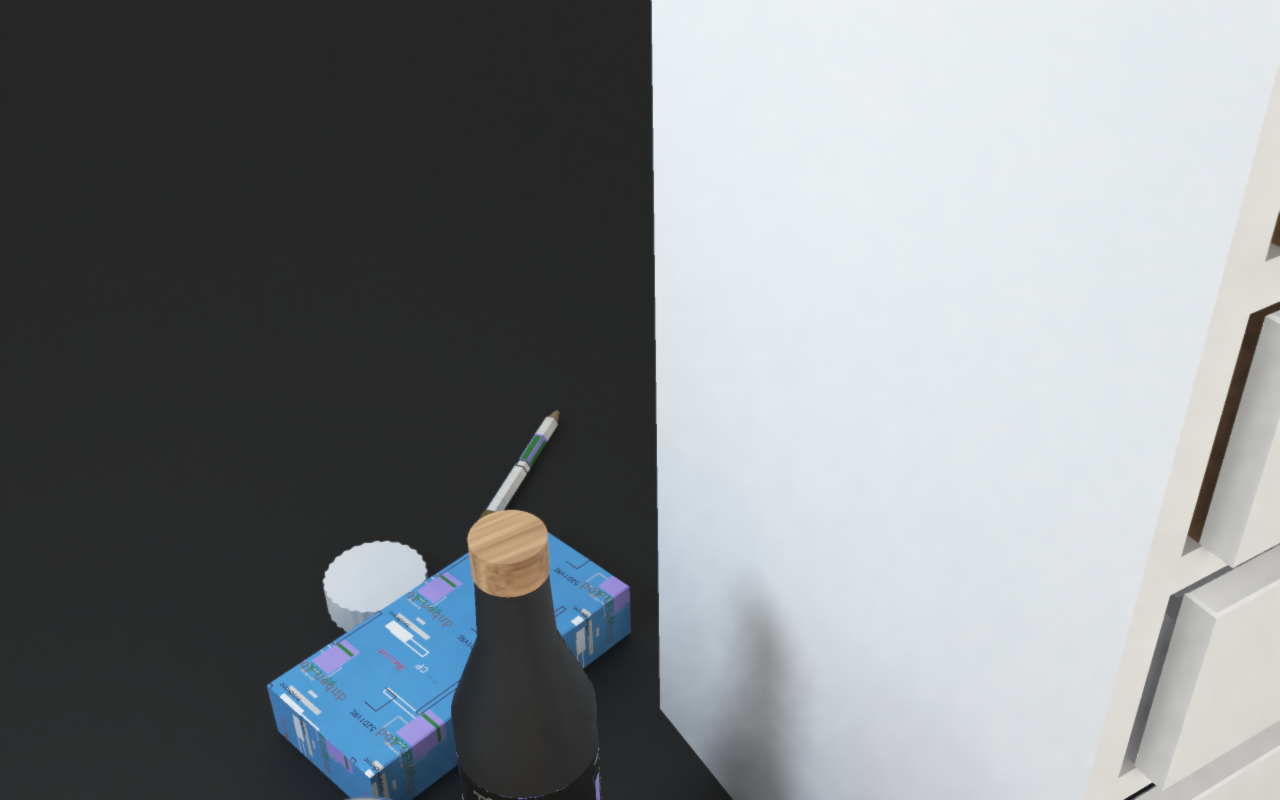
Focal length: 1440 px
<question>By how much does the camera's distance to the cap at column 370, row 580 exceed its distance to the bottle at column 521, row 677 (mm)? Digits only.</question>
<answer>265</answer>
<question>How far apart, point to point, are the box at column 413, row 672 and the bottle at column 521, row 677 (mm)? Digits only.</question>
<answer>200</answer>
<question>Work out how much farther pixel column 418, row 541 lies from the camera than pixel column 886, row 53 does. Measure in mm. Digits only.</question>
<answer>454</answer>
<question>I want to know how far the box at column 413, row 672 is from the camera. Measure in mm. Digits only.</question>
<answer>745</answer>
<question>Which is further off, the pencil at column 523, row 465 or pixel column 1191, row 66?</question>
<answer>pencil at column 523, row 465</answer>
